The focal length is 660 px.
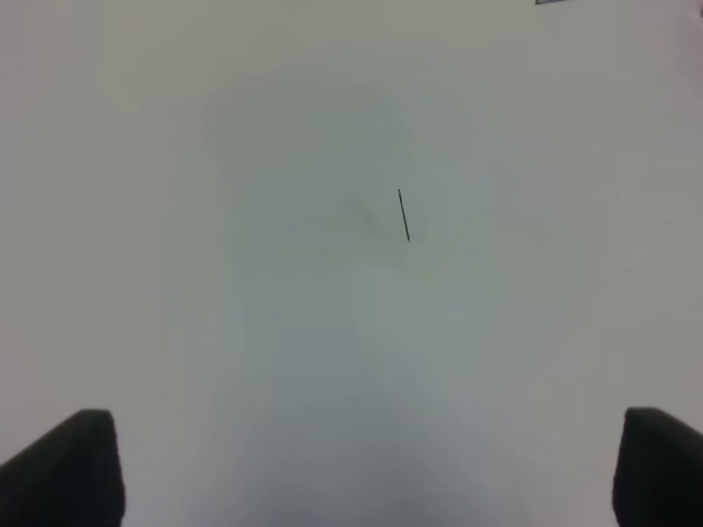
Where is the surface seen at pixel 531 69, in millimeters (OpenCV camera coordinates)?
(119, -136, 461)

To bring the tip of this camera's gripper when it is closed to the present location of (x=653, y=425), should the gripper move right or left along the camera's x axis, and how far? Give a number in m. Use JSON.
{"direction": "right", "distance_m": 0.045}

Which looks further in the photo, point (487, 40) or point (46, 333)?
point (487, 40)

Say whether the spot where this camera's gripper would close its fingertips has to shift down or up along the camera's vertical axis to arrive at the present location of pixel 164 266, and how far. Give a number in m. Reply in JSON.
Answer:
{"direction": "up", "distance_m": 0.031}

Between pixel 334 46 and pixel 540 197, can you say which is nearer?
pixel 540 197

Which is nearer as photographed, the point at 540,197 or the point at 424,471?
the point at 424,471

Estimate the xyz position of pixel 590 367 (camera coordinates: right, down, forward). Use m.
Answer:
(0.127, 0.054, 0.367)

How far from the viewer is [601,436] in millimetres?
350

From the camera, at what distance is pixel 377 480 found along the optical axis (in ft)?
1.13

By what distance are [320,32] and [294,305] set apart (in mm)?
213

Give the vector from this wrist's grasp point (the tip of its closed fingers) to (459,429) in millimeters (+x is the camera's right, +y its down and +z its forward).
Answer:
(51, 56, 230)

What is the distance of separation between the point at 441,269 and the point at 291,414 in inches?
4.78

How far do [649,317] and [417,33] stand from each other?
25.1 cm

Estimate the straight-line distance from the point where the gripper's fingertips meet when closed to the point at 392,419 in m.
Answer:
0.24

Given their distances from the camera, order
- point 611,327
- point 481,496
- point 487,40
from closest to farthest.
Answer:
point 481,496, point 611,327, point 487,40

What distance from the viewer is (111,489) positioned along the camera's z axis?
0.12 meters

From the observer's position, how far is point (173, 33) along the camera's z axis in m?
0.48

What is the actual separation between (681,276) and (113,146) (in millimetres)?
363

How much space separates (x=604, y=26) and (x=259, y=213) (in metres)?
0.28

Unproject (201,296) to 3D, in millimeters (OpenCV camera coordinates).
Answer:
(-92, 17, 393)

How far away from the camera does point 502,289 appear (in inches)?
15.34

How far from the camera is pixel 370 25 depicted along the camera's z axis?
0.48 metres

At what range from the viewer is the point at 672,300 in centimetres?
38.3

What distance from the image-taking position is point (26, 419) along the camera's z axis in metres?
0.36

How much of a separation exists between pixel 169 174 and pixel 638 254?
0.29 m

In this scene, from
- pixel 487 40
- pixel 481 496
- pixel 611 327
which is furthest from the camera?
pixel 487 40

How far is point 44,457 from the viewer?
0.10 m
